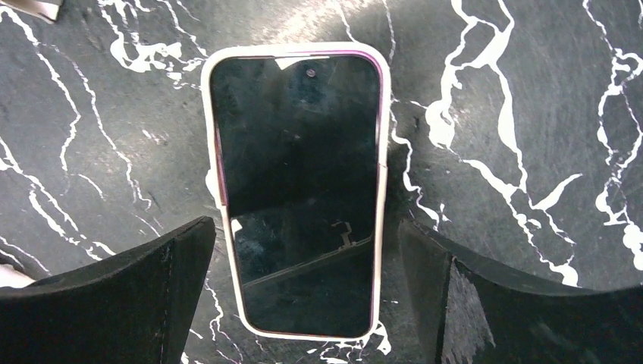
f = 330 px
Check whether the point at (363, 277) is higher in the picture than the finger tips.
No.
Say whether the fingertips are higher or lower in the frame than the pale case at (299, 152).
Lower.
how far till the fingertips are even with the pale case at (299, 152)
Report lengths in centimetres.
1.8 centimeters.
